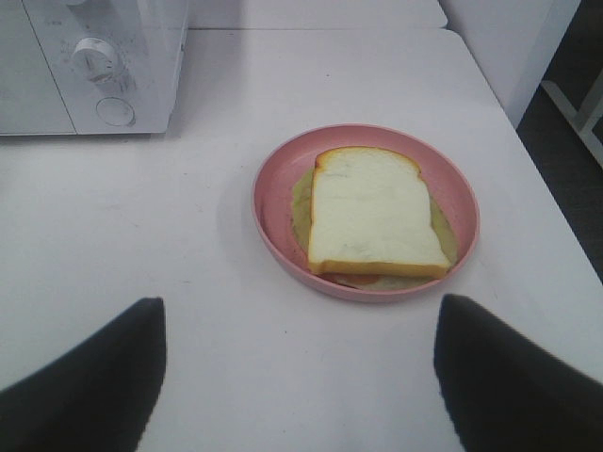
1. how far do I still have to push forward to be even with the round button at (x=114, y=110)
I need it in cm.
38 cm
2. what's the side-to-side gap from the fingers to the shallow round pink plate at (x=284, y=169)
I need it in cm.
Left by 1 cm
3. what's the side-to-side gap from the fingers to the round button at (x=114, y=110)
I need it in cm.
Left by 18 cm
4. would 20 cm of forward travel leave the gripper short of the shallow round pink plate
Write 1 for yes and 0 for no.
1
